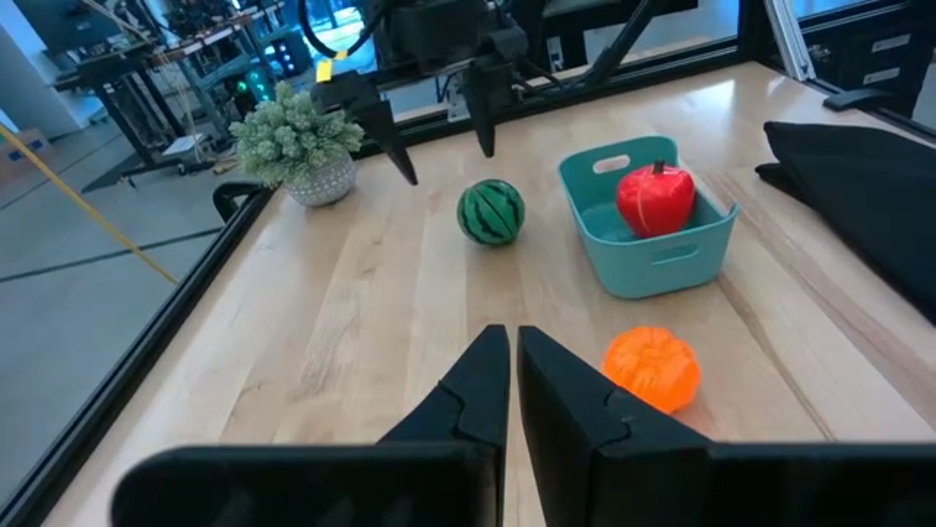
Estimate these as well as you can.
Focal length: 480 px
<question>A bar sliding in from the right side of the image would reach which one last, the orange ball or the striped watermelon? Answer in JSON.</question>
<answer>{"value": "the striped watermelon"}</answer>
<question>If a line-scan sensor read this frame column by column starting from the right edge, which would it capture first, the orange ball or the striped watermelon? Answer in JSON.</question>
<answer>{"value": "the orange ball"}</answer>
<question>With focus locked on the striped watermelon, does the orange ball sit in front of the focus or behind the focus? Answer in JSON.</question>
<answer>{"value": "in front of the focus"}</answer>
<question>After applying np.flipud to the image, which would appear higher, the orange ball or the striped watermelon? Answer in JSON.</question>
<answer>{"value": "the orange ball"}</answer>
